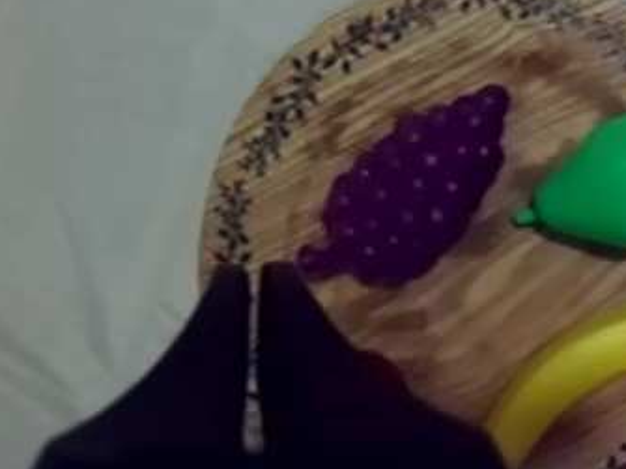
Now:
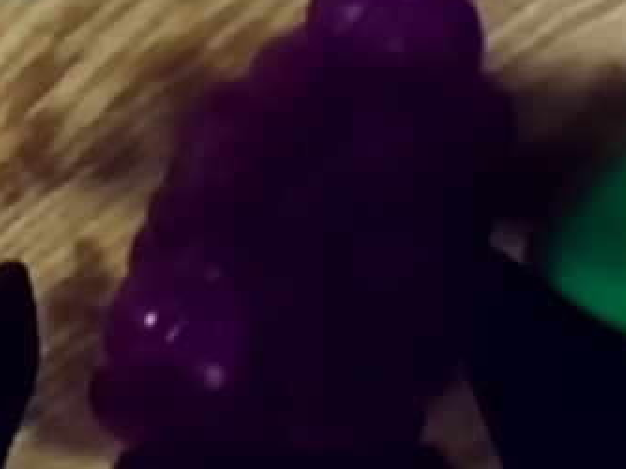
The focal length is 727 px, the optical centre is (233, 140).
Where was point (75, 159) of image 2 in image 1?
[347, 145]
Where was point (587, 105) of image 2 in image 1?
[557, 153]
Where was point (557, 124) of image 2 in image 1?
[544, 159]
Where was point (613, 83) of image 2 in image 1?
[568, 146]
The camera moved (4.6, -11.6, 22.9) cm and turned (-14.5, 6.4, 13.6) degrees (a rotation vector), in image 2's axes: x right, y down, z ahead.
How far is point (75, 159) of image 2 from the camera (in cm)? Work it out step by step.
Match in image 1: (347, 145)
Lens distortion: small
Corrected for the turn = (347, 145) rotated by (14.5, -6.4, -13.6) degrees = (243, -58)
Disparity in y = -58 - 159 = -217 px
Pixels from centre = -58 - 140 = -198 px
Depth = (focal length * move down - pixels from centre * move ahead) / disparity = (727 * (-11.6) - (-198) * 22.9) / (-217) = (-8433.2 - (-4534.2)) / (-217) = -3899 / (-217) = 18.0 cm
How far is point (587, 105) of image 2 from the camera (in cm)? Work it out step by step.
Match in image 1: (557, 153)
Lens distortion: too large to triangulate
Depth by eye ~ 14.2 cm
